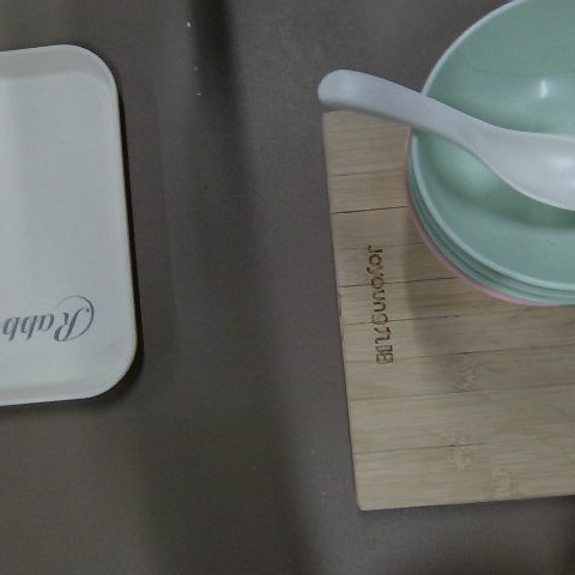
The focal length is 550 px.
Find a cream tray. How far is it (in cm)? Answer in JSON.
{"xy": [23, 229], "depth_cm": 35.6}
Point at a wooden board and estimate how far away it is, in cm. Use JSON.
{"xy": [489, 397], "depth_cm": 33.1}
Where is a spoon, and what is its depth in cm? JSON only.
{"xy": [489, 133], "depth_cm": 26.3}
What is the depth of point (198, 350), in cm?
34.7
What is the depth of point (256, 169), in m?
0.352
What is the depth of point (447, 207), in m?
0.263
